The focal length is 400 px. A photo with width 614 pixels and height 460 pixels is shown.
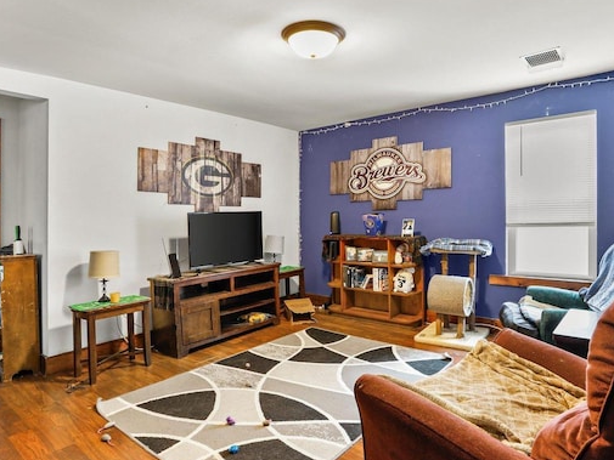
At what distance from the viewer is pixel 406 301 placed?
4670mm

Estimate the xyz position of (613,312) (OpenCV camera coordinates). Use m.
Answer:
(0.72, 0.19, 0.95)

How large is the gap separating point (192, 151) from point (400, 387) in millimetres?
3587

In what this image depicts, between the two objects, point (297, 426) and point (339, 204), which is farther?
point (339, 204)

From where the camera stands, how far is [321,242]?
5.45 m

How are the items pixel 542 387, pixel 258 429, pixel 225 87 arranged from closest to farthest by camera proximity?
pixel 542 387 < pixel 258 429 < pixel 225 87

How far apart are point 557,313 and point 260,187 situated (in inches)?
136

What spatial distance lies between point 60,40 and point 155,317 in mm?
2369

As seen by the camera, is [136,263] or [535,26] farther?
[136,263]

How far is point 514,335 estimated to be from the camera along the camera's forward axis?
209cm

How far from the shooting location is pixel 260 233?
466 centimetres

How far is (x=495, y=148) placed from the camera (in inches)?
160

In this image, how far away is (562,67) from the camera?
3273 millimetres

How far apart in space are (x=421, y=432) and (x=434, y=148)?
3743 mm

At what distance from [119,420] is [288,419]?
1024 millimetres

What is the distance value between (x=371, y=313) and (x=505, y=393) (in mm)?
2949

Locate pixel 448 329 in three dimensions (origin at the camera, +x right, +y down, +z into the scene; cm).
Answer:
(145, 102, 413)

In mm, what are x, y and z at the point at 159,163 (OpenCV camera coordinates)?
(-1468, -668, 3970)

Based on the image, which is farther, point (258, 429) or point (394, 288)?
point (394, 288)

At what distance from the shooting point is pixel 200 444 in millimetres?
2183

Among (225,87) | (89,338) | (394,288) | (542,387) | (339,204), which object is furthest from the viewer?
(339,204)

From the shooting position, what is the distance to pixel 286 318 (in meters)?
4.82

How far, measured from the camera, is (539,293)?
340 centimetres
